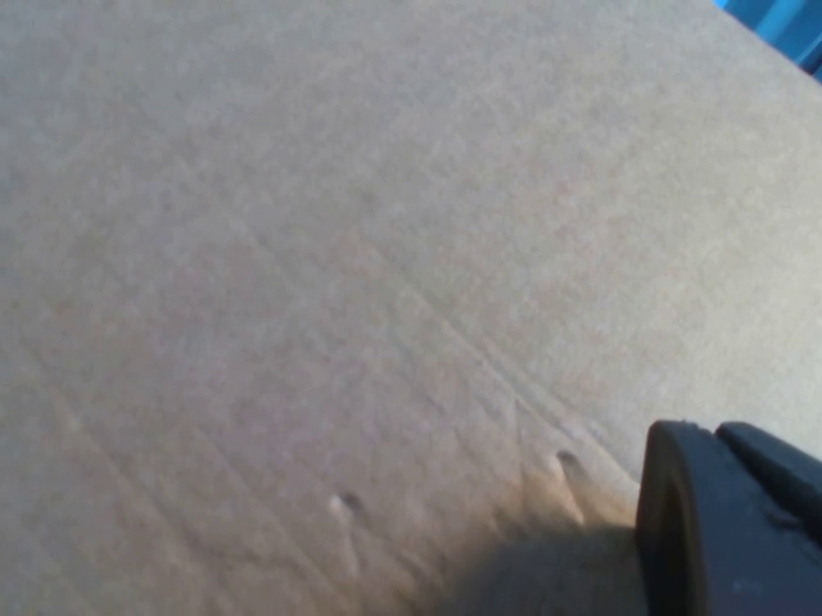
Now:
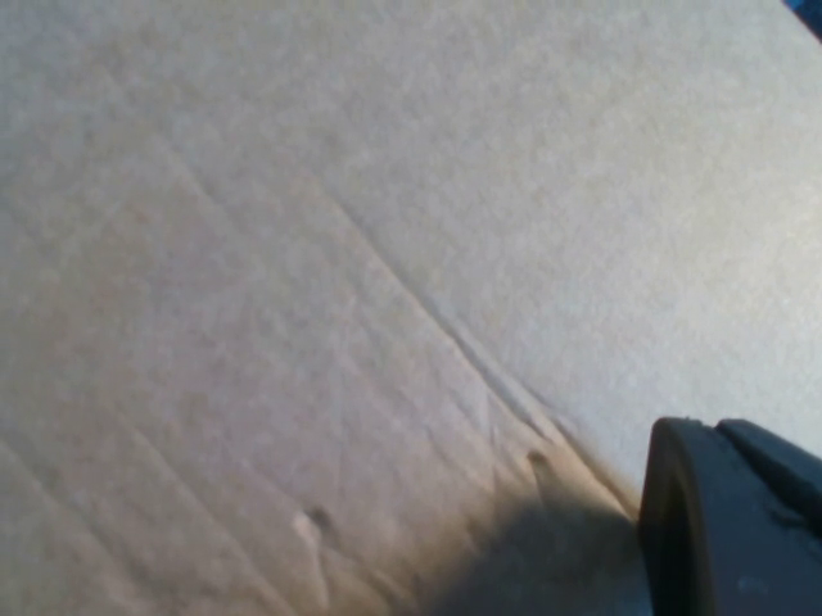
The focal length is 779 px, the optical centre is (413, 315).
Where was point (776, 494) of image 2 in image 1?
on the gripper
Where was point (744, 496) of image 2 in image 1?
on the gripper
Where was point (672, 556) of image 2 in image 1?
on the gripper
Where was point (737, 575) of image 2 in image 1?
on the gripper
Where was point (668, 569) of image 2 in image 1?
on the gripper
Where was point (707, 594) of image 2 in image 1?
on the gripper
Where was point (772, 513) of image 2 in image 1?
on the gripper
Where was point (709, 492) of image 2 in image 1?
on the gripper
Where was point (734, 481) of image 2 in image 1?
on the gripper
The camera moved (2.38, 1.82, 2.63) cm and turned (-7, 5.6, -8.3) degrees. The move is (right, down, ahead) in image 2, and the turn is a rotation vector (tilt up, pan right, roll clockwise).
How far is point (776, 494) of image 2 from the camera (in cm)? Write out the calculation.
Match in image 1: it moves with the camera, so can't triangulate
Depth by eye ≈ 9.3 cm
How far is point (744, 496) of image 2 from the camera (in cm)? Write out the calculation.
Match in image 1: it moves with the camera, so can't triangulate
Depth by eye ≈ 9.2 cm
